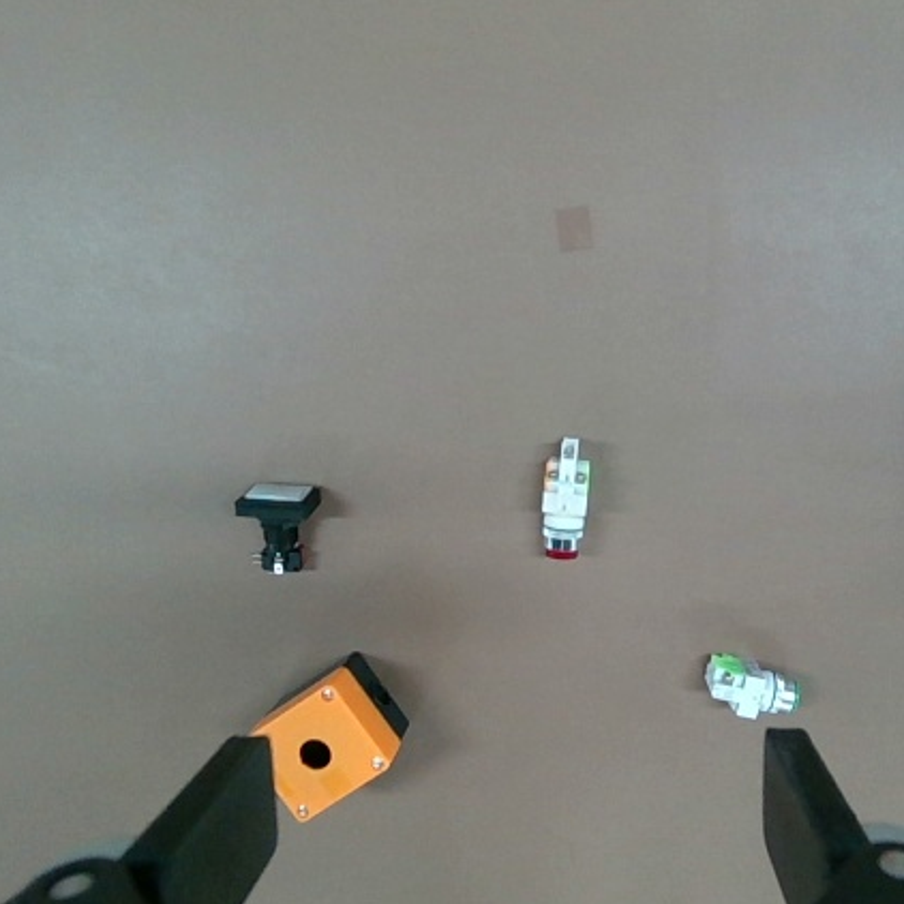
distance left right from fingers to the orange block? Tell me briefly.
Should be 15.3 cm to the left.
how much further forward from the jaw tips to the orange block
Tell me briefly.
Roughly 37.8 cm ahead of the tips.
